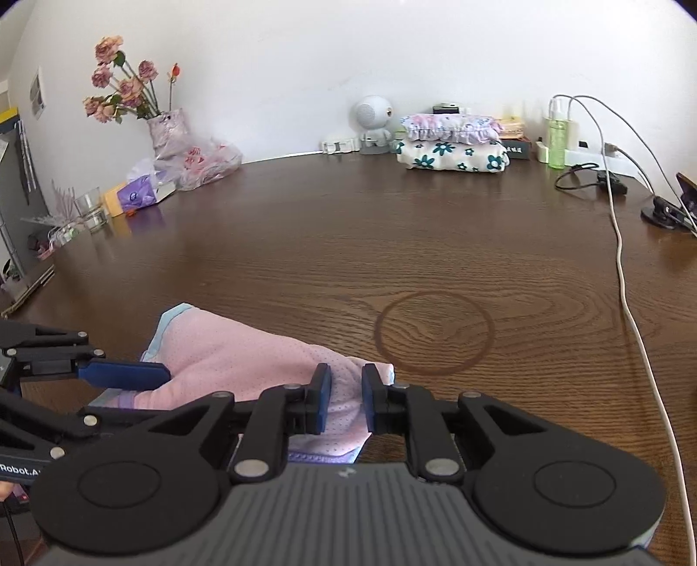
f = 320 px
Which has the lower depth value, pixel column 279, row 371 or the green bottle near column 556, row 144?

Pixel column 279, row 371 is nearer the lens.

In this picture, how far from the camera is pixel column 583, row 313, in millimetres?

Its depth is about 185 mm.

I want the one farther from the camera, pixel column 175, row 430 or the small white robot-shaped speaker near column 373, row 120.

The small white robot-shaped speaker near column 373, row 120 is deeper.

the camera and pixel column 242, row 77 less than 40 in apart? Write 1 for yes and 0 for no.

1

